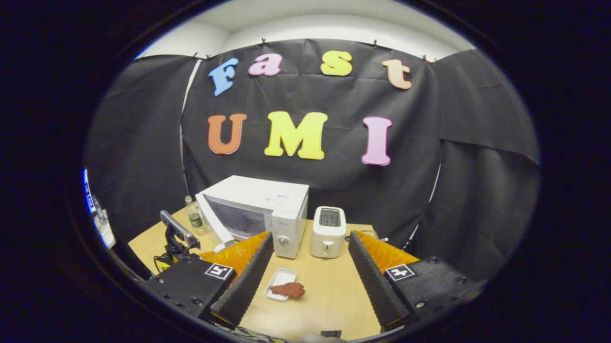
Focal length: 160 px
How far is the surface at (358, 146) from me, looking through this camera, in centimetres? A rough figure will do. Somewhere near 79cm.
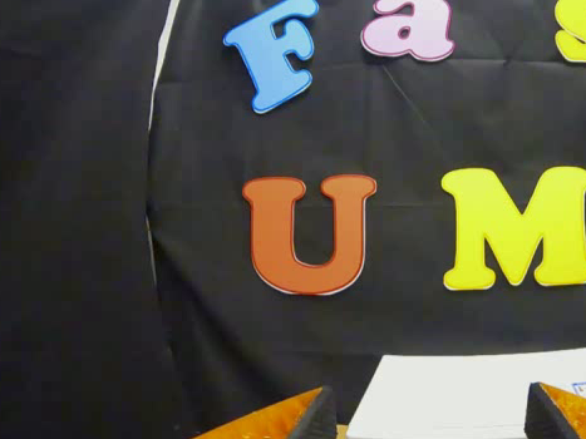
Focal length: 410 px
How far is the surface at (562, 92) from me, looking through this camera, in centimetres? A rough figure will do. Somewhere near 68cm.
